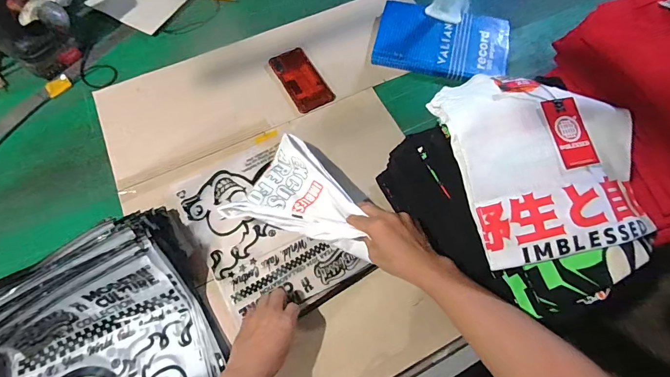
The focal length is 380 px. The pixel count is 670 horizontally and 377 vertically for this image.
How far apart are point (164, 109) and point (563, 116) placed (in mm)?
721

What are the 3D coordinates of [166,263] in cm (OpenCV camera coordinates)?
(-25.1, 11.0, 56.2)

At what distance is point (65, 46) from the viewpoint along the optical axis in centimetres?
80.5

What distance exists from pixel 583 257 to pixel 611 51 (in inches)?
10.48

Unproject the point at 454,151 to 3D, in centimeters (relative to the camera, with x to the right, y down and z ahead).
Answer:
(15.0, -4.6, 47.1)

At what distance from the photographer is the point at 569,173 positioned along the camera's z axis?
1.469ft

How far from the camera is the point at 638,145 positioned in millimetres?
480

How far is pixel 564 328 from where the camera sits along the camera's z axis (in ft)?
5.333

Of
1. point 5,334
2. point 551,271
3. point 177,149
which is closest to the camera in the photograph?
point 551,271

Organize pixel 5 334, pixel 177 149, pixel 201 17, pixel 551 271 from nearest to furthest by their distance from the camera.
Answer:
pixel 551 271 → pixel 5 334 → pixel 177 149 → pixel 201 17

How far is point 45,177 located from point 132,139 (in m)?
0.166

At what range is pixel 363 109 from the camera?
2.452ft

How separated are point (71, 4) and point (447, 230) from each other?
999mm

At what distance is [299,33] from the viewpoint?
32.57 inches

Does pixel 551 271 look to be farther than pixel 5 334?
No

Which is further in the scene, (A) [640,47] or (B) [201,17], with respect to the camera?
(B) [201,17]

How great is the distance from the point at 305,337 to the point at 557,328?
148.0 cm

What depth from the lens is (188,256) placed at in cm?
63.4

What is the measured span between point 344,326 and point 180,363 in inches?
9.66

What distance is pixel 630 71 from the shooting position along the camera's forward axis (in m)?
0.463

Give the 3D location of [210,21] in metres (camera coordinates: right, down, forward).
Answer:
(-0.300, -0.403, 0.884)

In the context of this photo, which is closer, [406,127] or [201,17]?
[406,127]

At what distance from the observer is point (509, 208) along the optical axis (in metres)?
0.451
